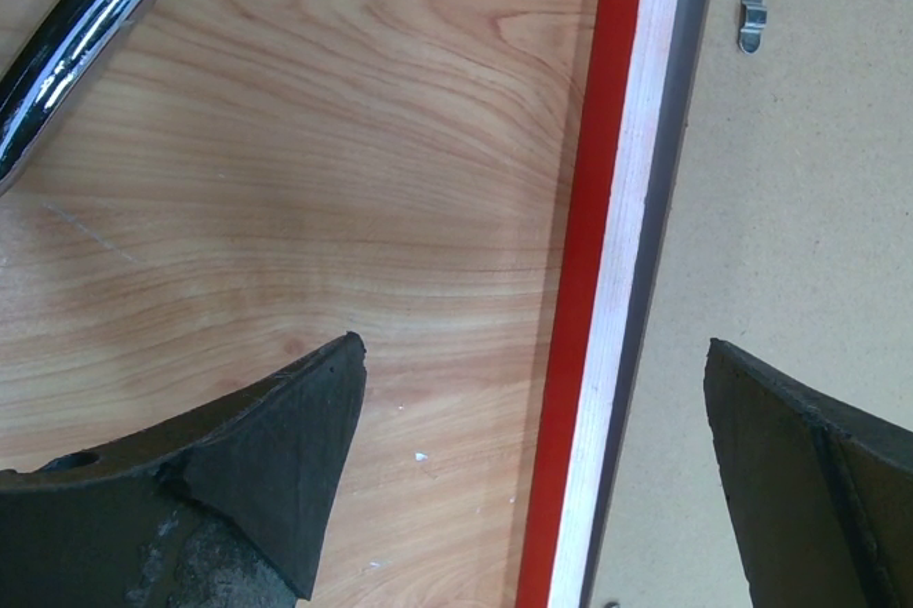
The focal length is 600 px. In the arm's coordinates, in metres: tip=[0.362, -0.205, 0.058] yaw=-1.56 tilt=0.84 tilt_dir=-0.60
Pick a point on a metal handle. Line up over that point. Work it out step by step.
Metal handle: at (90, 18)
Spot straight below the gripper: (448, 305)
Error right in the picture ≈ -0.082 m
Error up in the picture ≈ 0.075 m
Picture right, in the arm's axes = (cos(yaw), sin(yaw)) = (cos(-1.56), sin(-1.56)) = (0.011, -1.000)
Picture up, in the arm's axes = (-sin(yaw), cos(yaw)) = (1.000, 0.011)
Move = error right · picture right + error up · picture up = -0.082 · (0.011, -1.000) + 0.075 · (1.000, 0.011) = (0.074, 0.083) m
Target = tip + move = (0.362, -0.205) + (0.074, 0.083) = (0.436, -0.122) m
Length of the move = √(0.074² + 0.083²) = 0.111 m
Already lined up (within 0.02 m)? 0.111 ≥ 0.02, so no
